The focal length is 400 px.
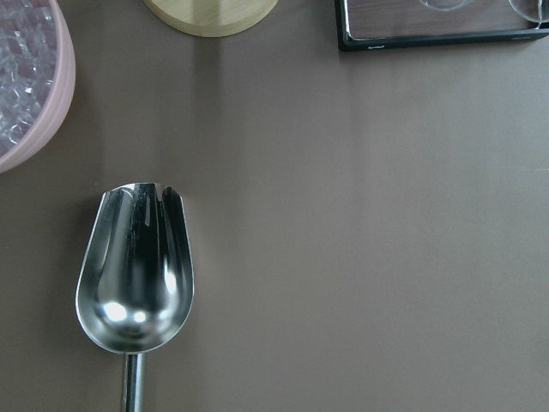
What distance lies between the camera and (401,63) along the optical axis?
391mm

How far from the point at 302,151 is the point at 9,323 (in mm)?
316

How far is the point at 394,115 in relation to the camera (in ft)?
1.279

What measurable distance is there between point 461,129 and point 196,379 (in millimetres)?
354

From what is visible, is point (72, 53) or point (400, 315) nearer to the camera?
point (72, 53)

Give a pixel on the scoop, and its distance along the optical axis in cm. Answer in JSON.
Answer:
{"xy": [136, 275], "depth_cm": 35.1}

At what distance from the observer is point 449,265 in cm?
39.2

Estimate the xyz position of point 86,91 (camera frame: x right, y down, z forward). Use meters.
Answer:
(-0.177, -0.106, 0.371)

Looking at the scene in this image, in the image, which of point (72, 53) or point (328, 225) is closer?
point (72, 53)

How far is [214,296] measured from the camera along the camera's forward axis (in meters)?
0.377

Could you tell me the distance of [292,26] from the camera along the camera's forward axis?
384mm

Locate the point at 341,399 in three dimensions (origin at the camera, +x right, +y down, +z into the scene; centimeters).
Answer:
(6.4, 18.9, 38.4)

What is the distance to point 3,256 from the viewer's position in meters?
0.364

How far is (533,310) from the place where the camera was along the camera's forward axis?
397mm

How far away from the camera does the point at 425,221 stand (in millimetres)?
391

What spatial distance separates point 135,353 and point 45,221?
0.494ft

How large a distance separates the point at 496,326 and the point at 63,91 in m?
0.444
